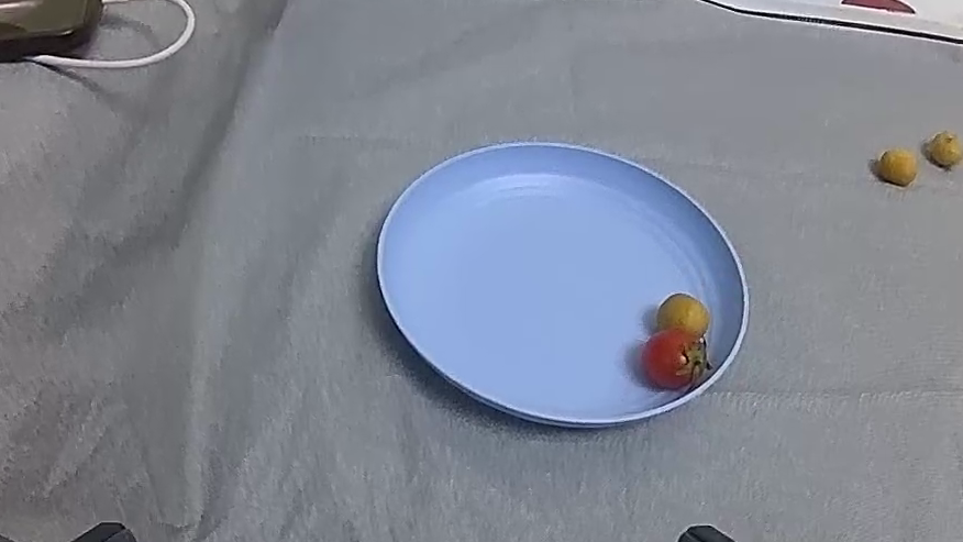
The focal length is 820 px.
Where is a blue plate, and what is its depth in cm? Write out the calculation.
Position in the image: (523, 262)
Endpoints: (377, 258), (746, 311)
Span in pixels = sqrt((746 - 377)^2 + (311 - 258)^2) = 373 px
Real span: about 19.4 cm
Distance from the camera = focal length * real span / span in pixels = 820 * 19.4 / 373 = 42.6 cm
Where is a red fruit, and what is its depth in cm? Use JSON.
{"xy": [676, 361], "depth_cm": 37.9}
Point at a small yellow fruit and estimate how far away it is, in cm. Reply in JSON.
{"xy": [896, 167], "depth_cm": 49.1}
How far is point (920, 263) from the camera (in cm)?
45.2
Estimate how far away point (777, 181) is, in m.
0.496
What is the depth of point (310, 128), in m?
0.516
